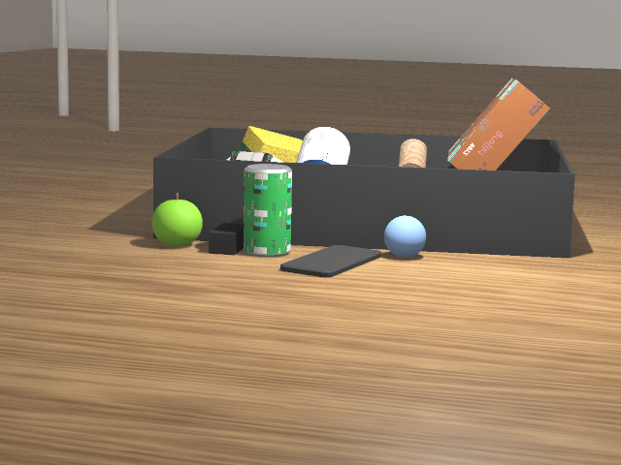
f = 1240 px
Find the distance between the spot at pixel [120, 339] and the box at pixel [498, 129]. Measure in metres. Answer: 0.79
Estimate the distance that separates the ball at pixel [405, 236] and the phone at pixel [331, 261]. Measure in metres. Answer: 0.11
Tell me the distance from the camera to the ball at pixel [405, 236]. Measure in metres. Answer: 1.69
